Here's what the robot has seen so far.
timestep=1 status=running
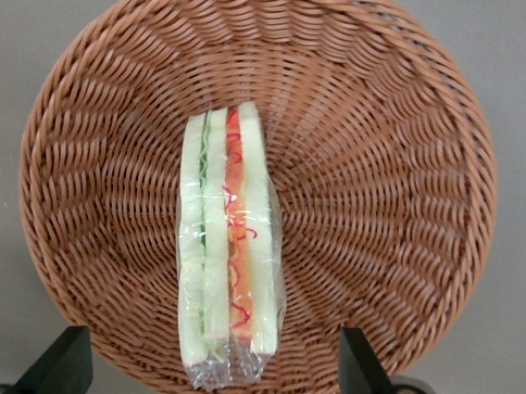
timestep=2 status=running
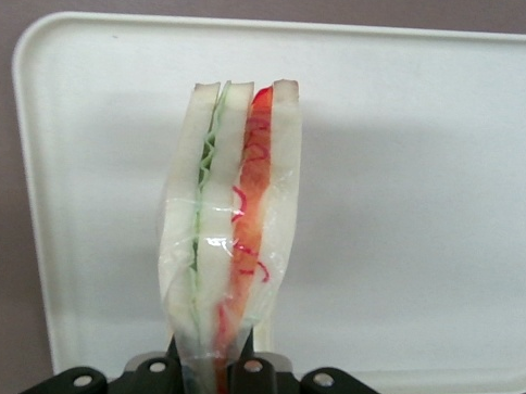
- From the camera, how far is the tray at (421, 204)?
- approx. 288 millimeters
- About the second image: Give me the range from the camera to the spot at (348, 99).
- approx. 260 millimeters
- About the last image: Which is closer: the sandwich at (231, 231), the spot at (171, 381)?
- the spot at (171, 381)
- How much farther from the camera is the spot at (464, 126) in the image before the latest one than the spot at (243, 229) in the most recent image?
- 102 millimeters
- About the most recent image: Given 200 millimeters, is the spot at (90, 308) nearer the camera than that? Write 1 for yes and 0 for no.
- 0
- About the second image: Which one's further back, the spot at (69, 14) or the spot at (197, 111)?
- the spot at (69, 14)
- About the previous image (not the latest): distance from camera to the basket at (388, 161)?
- approx. 288 millimeters
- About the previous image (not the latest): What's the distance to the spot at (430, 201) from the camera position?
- approx. 280 millimeters
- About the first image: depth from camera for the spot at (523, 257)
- approx. 322 millimeters
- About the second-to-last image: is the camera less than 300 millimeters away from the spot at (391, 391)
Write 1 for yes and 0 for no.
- 1
